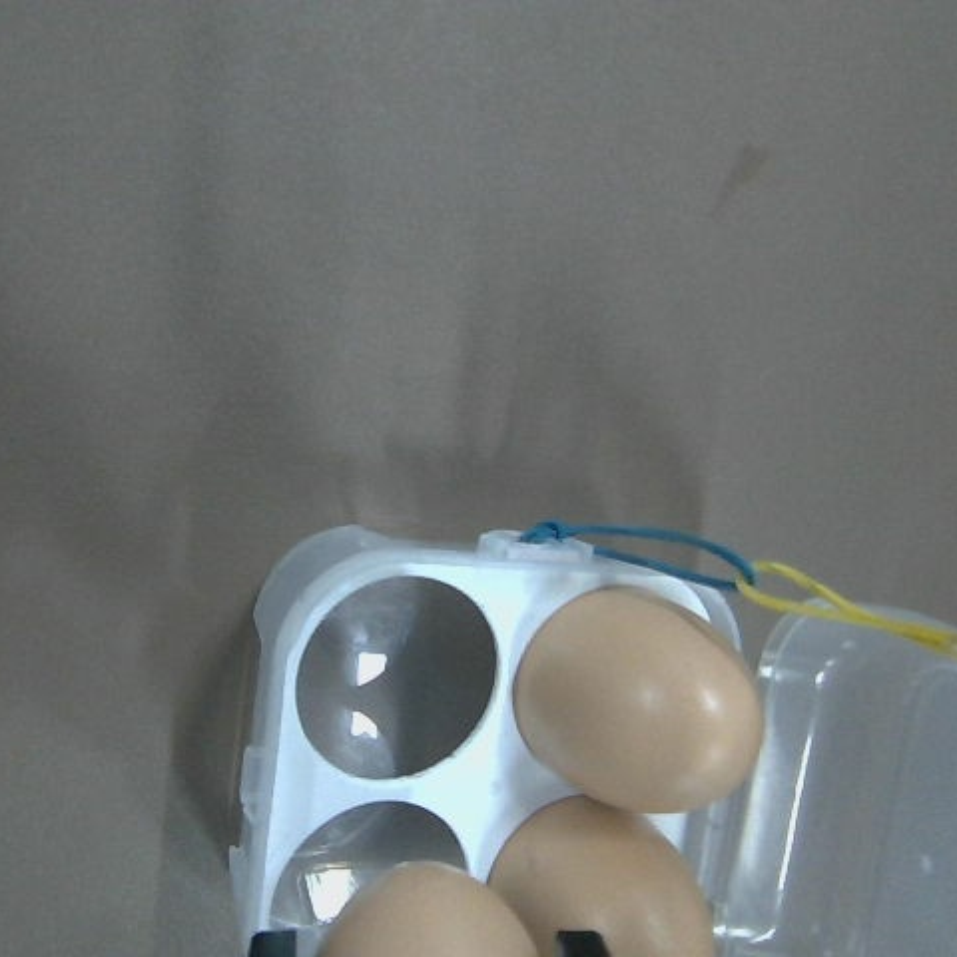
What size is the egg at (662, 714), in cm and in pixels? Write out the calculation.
Actual size ≈ 4.6 cm
Edge pixels: (529, 648), (754, 760)
Size in the image = √((754 - 529)² + (760 - 648)²) = 251 px
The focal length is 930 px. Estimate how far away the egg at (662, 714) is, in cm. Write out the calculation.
Depth = focal length · actual size / size in the image = 930 · 4.6 / 251 = 17.0 cm
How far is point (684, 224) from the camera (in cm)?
21.9
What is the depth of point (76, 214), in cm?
18.0
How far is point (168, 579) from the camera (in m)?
0.195
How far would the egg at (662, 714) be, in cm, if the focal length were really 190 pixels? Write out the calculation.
Depth = focal length · actual size / size in the image = 190 · 4.6 / 251 = 3.5 cm
